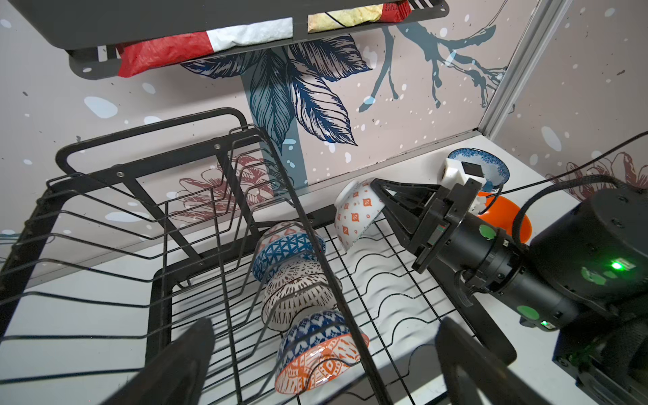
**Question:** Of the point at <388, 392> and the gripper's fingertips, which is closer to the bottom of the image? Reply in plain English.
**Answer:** The point at <388, 392> is closer to the bottom edge than the gripper's fingertips.

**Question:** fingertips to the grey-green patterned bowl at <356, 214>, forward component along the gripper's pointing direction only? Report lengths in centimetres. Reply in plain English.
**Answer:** 18.2 centimetres.

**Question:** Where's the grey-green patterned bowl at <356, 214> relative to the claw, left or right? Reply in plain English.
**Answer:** That's right.

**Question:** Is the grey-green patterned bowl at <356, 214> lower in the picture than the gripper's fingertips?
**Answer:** No.

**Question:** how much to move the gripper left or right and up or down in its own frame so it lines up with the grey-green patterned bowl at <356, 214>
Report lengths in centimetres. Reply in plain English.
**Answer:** The gripper should go 4.2 centimetres right and 5.7 centimetres down.

